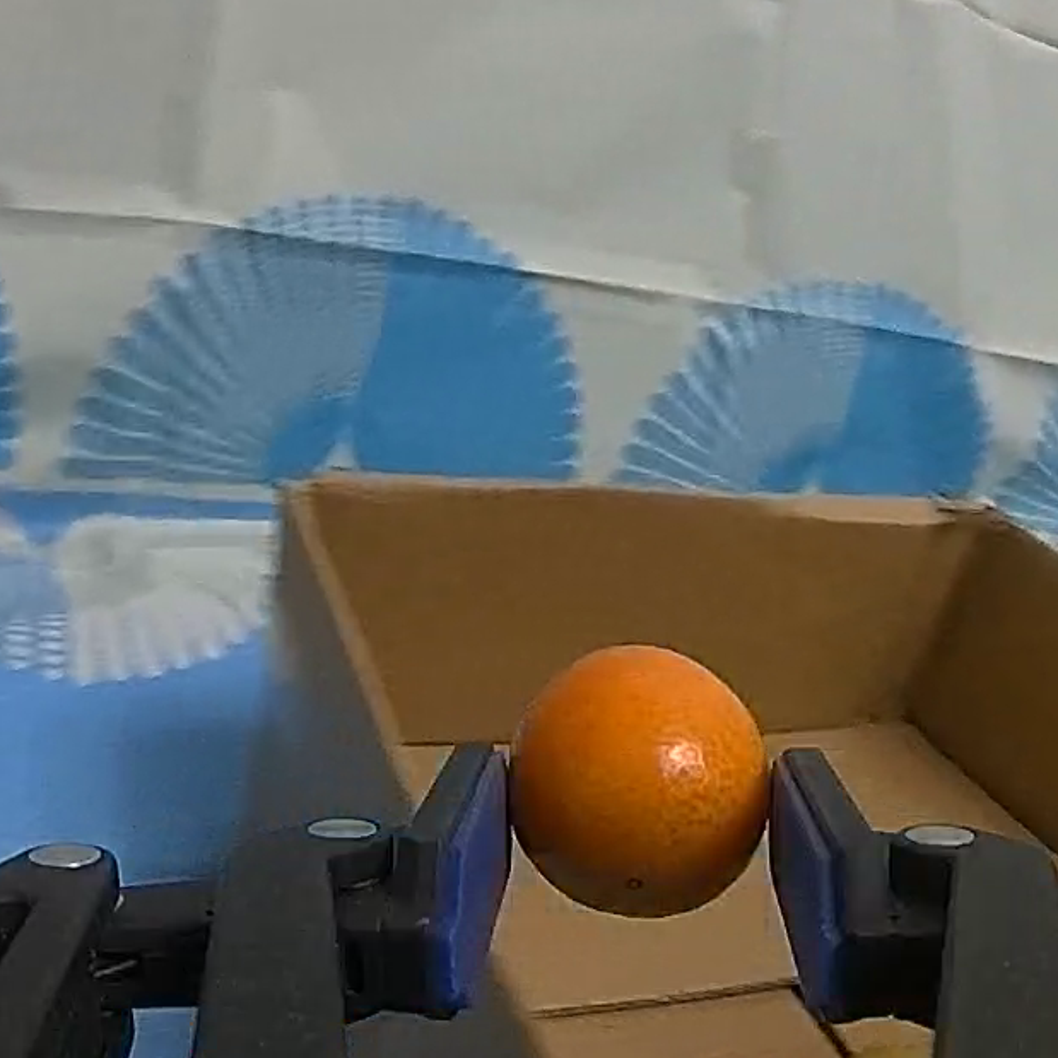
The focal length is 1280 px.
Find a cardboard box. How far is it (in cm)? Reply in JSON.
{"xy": [952, 665], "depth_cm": 52.1}
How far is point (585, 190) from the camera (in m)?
0.685
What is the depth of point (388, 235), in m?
0.632
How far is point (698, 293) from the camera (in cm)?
73.2
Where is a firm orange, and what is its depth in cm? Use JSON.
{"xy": [640, 764], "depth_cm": 14.3}
